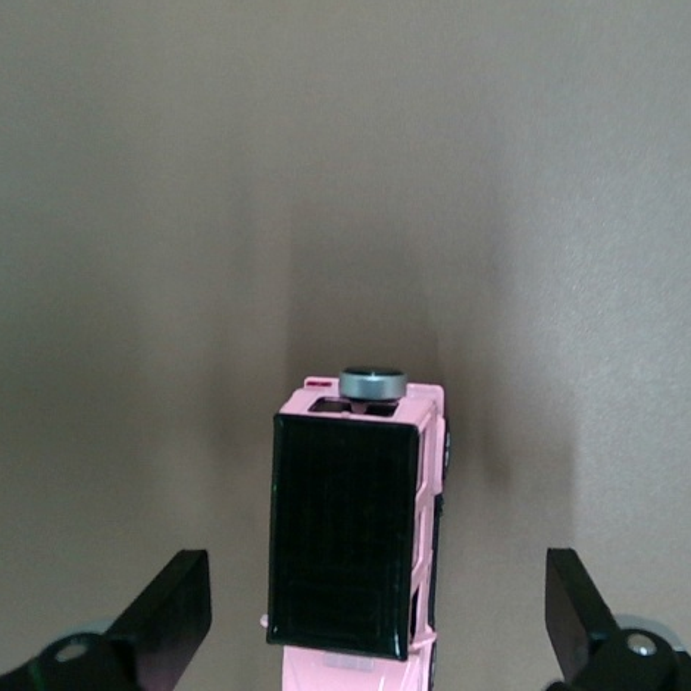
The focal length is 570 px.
fingertip distance (the pink jeep toy) (cm): 4.0
